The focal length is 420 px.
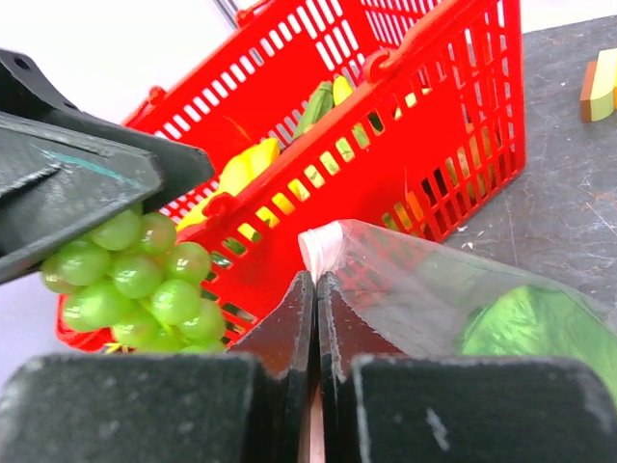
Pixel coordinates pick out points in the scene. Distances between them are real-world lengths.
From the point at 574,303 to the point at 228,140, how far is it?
44.2cm

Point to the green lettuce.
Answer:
(541, 338)

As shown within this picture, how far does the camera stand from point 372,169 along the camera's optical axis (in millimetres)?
337

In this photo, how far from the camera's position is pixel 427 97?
1.057 feet

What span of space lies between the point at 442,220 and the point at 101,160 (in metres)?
0.36

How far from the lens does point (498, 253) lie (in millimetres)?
418

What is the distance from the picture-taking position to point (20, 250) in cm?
14.7

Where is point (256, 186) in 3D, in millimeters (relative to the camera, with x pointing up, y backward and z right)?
(31, -287, -35)

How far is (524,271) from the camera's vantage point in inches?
15.36

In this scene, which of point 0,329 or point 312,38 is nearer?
point 312,38

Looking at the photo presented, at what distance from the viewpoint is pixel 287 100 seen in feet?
1.89

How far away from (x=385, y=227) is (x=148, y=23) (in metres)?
0.64

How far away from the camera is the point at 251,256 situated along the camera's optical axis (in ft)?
1.08

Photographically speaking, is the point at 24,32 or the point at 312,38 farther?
the point at 24,32

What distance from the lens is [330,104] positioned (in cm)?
56.1

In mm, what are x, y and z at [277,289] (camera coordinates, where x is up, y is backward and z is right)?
(-51, -366, -27)

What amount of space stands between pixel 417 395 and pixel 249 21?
55.6 cm
